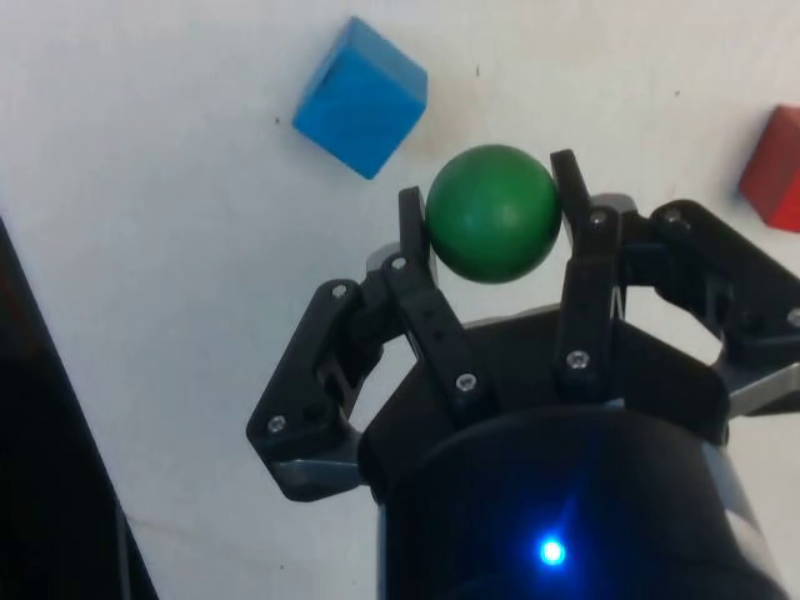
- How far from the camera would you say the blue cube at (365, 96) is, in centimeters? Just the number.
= 36.6
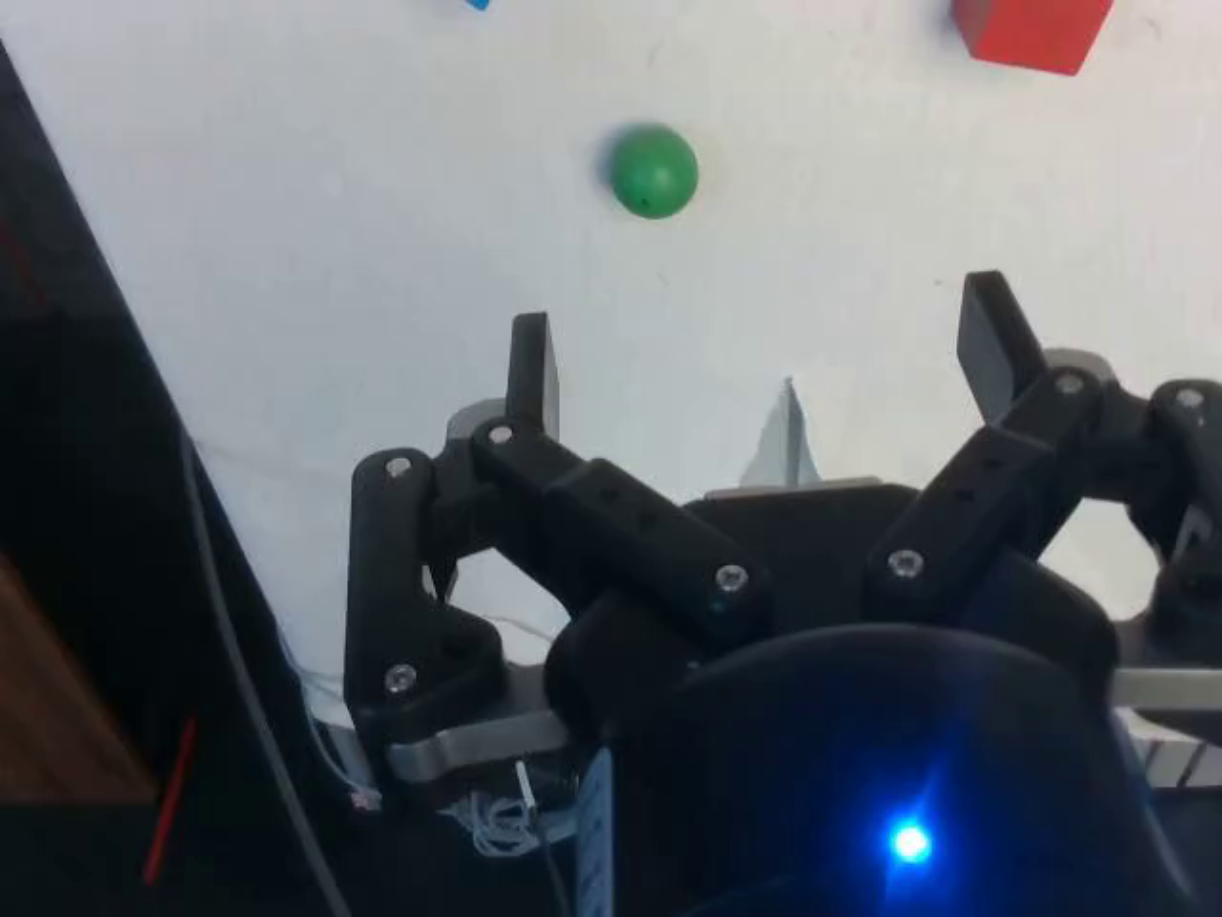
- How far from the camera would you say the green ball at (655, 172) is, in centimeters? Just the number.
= 55.5
